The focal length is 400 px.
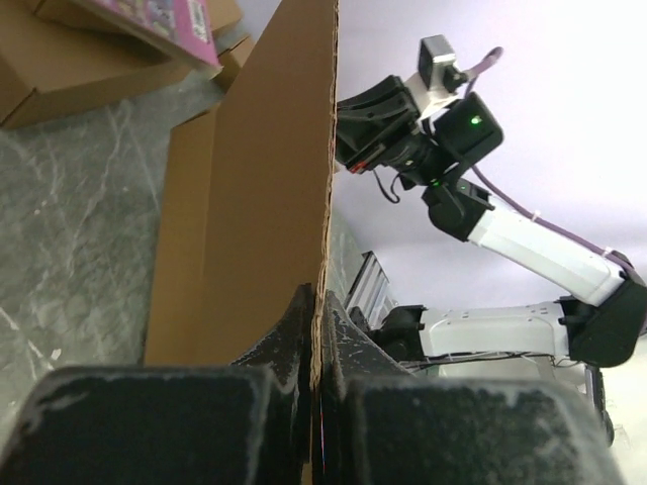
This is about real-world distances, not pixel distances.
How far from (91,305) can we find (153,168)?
17.7 cm

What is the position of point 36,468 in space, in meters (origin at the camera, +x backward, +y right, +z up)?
(-0.032, -0.023, -0.018)

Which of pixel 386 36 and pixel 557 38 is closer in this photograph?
pixel 557 38

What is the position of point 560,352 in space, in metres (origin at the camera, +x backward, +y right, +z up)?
(-0.511, 0.310, -0.139)

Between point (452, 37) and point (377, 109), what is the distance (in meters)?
0.37

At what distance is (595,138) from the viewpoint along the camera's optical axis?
2.221 ft

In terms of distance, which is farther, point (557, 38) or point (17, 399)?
point (557, 38)

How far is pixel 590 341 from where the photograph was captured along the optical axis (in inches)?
19.04

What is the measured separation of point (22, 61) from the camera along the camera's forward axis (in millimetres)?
300

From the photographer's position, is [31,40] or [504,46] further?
[504,46]

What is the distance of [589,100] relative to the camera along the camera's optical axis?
2.138ft

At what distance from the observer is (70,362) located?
32.3cm

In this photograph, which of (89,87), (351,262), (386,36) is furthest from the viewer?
(351,262)

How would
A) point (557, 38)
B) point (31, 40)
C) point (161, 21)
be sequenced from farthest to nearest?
1. point (557, 38)
2. point (161, 21)
3. point (31, 40)

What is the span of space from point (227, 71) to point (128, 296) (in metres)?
0.38

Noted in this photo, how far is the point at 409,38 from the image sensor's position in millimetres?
694

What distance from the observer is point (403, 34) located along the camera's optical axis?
0.69m

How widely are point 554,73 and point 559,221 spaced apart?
0.28 m

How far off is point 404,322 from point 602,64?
0.52 m

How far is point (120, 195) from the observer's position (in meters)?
0.41

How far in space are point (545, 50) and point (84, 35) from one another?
0.66 metres

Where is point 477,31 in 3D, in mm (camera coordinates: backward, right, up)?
(-657, 260, 358)

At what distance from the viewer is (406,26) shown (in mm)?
686
